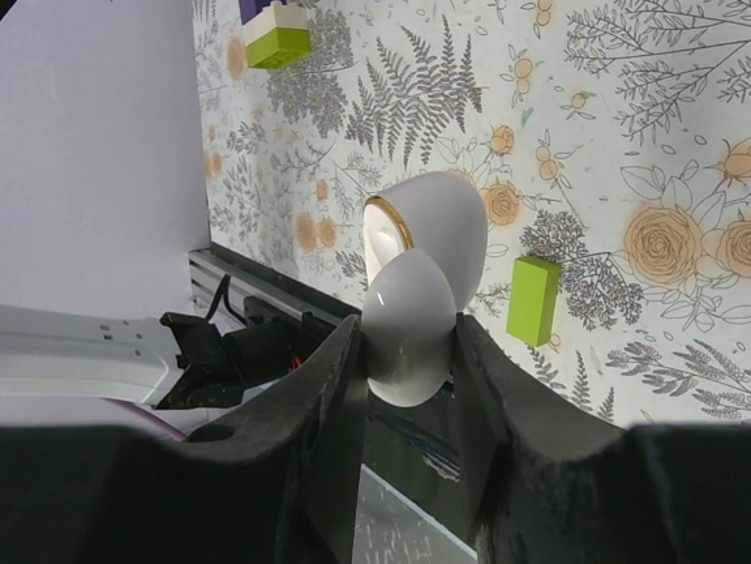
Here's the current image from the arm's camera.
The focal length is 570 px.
Query: What is the true length of the lime-green rectangular block at column 536, row 273, not its size in pixels?
Result: 5.3 centimeters
Query: How wide must the gripper open to fit around the lime-green rectangular block at column 536, row 273?
Result: 2.7 centimeters
